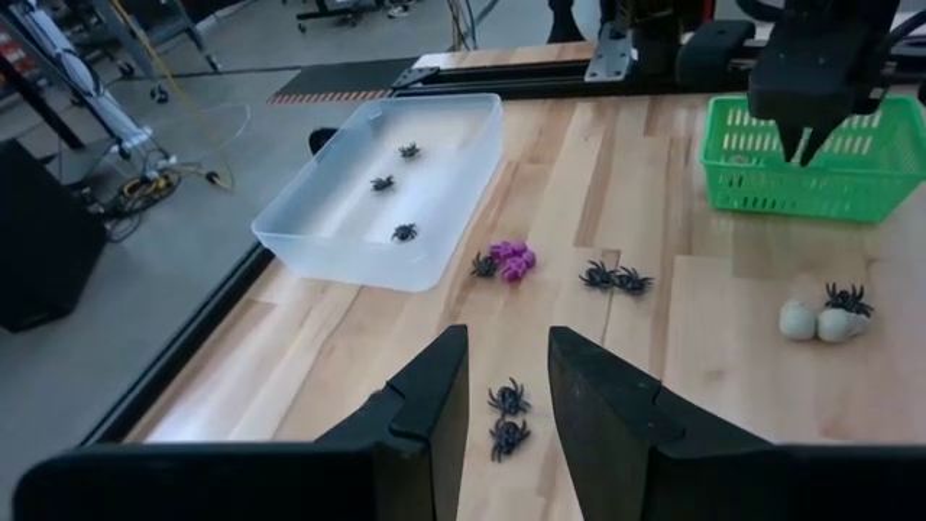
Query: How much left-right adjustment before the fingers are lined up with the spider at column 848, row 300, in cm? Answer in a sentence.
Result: The lateral offset of the spider at column 848, row 300 from the gripper fingertips is 25.6 centimeters to the right.
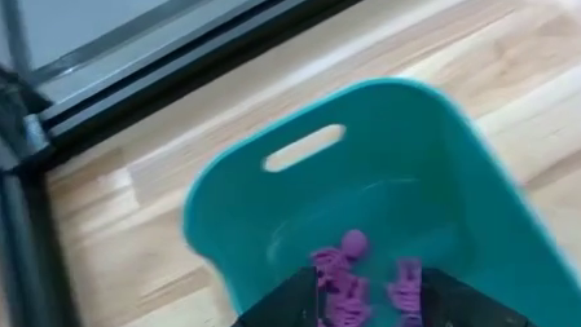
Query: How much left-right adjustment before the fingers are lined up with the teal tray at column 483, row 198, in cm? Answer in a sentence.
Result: The lateral offset of the teal tray at column 483, row 198 from the gripper fingertips is 4.3 centimeters to the right.
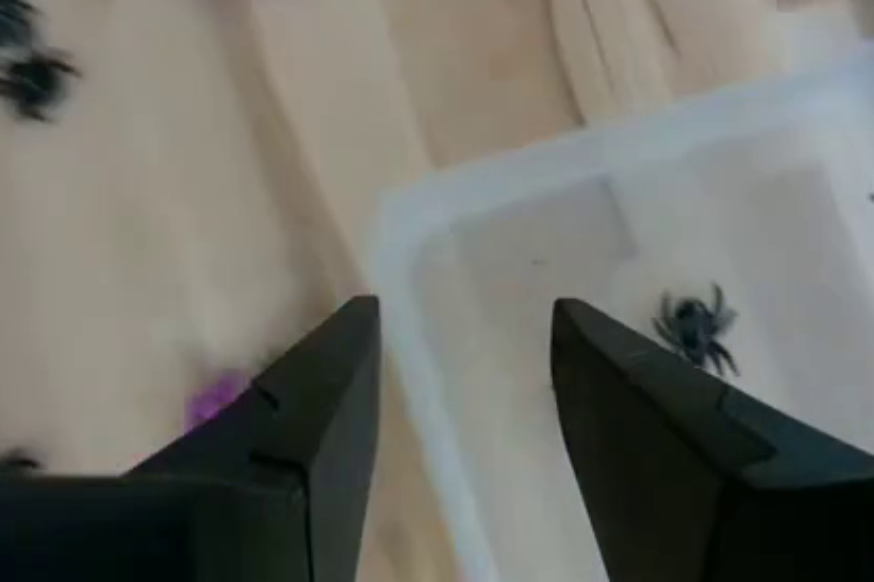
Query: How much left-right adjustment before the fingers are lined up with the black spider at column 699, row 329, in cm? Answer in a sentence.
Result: The lateral offset of the black spider at column 699, row 329 from the gripper fingertips is 8.3 centimeters to the right.
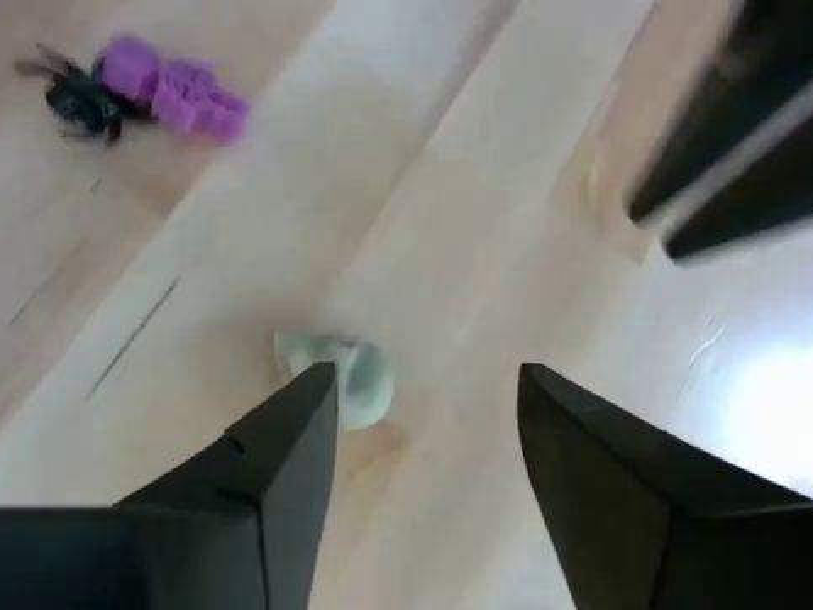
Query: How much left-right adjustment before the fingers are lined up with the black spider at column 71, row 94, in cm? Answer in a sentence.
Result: The lateral offset of the black spider at column 71, row 94 from the gripper fingertips is 8.6 centimeters to the left.
